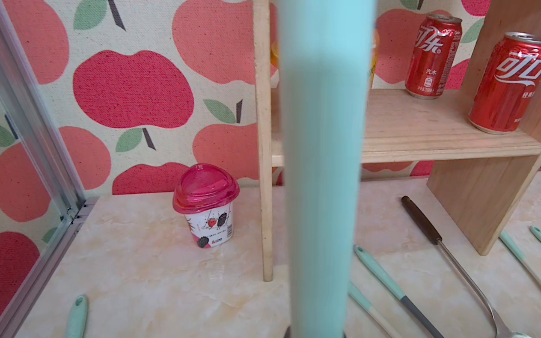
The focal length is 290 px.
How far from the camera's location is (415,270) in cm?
44.3

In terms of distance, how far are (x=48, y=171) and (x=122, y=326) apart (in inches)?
12.74

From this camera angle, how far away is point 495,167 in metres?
0.417

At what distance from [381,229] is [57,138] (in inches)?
23.97

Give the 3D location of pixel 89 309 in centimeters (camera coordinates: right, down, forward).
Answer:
(-24.1, 18.0, 43.0)

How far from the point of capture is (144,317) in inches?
16.31

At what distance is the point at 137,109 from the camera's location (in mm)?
563

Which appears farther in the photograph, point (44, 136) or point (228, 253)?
point (44, 136)

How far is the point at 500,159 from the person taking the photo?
16.00 inches

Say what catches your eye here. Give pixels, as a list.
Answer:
- spatula (322, 146)

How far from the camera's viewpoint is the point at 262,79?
0.911 feet

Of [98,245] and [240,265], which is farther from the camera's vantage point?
[98,245]

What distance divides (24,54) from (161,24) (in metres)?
0.208

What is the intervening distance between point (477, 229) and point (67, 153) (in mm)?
762

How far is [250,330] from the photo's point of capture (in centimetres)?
38.8

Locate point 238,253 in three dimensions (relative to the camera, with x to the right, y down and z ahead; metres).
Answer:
(-0.050, 0.132, 0.490)

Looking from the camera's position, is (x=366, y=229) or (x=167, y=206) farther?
(x=167, y=206)

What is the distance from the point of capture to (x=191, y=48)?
0.513 m
